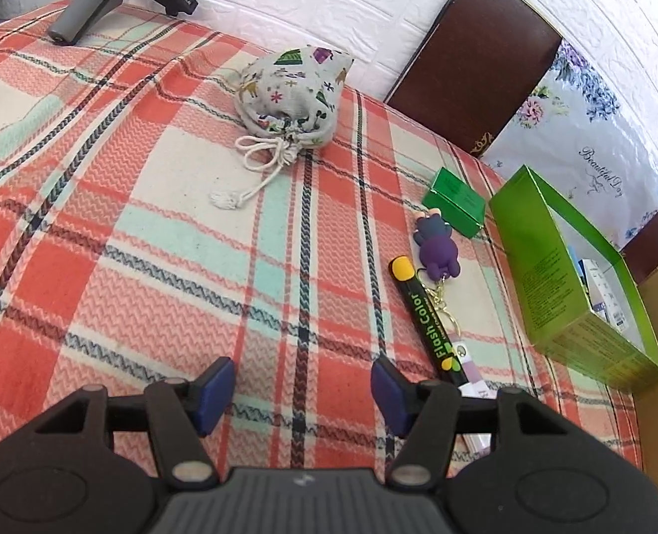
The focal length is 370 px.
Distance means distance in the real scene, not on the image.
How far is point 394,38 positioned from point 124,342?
48.2 centimetres

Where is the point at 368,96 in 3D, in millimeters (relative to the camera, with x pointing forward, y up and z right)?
(469, 233, 57)

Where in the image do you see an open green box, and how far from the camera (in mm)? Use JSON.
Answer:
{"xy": [540, 256], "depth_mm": 314}

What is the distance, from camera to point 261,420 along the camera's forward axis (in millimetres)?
149

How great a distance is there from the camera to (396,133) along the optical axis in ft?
1.37

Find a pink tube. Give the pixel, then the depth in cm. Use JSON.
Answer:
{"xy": [474, 381], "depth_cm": 21.6}

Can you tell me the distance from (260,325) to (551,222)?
292mm

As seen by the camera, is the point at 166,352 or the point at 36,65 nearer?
the point at 166,352

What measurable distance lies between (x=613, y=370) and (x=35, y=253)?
50.1 centimetres

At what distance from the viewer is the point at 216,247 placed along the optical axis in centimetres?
19.1

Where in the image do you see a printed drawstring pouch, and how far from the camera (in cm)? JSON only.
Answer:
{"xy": [296, 92], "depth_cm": 24.0}

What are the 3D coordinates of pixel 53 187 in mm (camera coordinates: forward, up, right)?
(154, 44, -145)

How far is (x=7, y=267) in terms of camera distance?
0.12 meters

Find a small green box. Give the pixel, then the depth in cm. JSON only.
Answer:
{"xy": [455, 202], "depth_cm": 31.8}

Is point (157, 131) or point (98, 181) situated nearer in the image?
point (98, 181)

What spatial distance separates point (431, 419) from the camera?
0.08 meters

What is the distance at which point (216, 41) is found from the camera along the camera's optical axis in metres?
0.36

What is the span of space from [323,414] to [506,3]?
52.3 centimetres

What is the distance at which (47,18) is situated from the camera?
25.0cm

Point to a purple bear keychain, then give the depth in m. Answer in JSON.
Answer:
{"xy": [436, 246], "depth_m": 0.268}

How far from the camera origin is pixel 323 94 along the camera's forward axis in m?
0.26

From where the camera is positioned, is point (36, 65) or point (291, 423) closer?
point (291, 423)
